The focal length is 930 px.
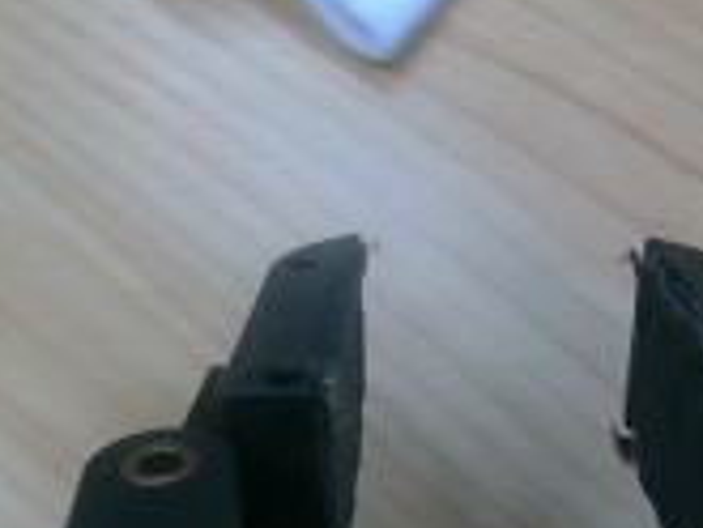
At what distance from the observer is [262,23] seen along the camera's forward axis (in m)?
0.173

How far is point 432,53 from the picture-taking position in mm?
169

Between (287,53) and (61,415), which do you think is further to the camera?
(287,53)

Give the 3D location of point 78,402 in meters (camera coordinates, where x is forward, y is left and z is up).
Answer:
(0.141, 0.041, -0.021)

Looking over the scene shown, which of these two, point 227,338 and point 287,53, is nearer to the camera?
point 227,338

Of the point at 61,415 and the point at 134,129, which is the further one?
the point at 134,129

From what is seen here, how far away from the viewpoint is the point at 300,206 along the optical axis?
0.156 m

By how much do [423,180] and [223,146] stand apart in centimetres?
3.5

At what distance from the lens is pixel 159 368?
0.143 metres

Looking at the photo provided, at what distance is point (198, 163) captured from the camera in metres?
0.159

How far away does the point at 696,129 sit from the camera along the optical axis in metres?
0.162

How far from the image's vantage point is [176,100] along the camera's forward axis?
16.5 cm

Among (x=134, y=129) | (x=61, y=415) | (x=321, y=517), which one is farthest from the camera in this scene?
(x=134, y=129)

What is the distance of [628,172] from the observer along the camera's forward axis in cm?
15.8

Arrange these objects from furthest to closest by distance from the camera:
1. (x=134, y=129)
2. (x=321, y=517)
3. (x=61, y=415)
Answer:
(x=134, y=129) → (x=61, y=415) → (x=321, y=517)

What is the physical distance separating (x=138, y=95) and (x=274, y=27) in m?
0.028

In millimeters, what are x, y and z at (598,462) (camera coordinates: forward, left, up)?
(136, -37, -30)

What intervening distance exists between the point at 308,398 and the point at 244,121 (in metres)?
0.097

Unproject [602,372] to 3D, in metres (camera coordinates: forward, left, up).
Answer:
(0.142, -0.039, -0.017)

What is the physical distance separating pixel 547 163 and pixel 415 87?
28mm

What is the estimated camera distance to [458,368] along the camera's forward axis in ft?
0.468

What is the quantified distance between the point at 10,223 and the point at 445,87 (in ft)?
0.254
